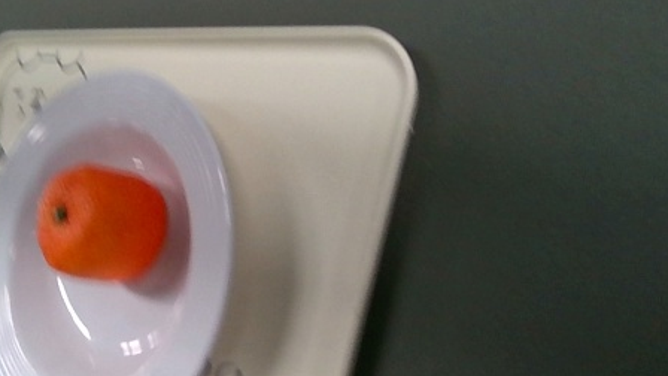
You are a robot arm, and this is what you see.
depth from camera for the orange
12.1 in
I'd like to know the width of the orange.
2.9 in
How far off is the orange at pixel (102, 215) from the plate at pixel (94, 360)?
4.4 in
